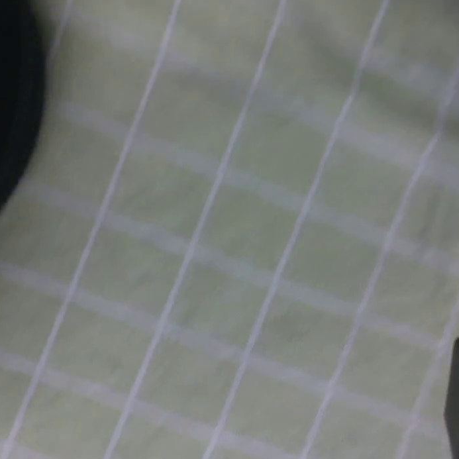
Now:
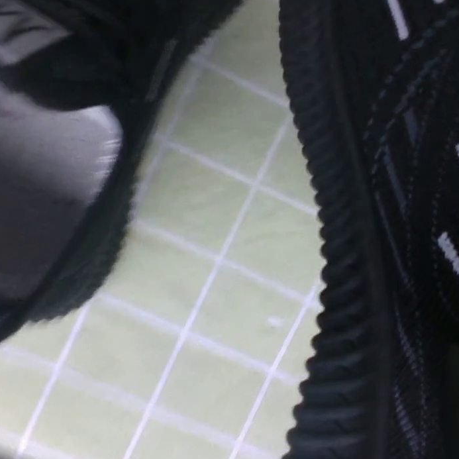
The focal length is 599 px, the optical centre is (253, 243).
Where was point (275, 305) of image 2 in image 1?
out of view
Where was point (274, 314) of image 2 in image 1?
out of view
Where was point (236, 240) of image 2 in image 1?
[35, 410]
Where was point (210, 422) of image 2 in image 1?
out of view
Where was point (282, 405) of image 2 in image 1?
out of view
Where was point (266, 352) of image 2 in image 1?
out of view
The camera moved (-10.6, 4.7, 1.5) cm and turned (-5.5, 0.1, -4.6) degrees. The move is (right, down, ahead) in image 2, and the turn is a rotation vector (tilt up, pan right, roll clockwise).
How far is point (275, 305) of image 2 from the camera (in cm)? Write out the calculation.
Same point in image 1: out of view, so can't triangulate
Depth ≈ 29.7 cm
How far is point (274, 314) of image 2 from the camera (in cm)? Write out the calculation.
Same point in image 1: out of view, so can't triangulate
Depth ≈ 29.8 cm
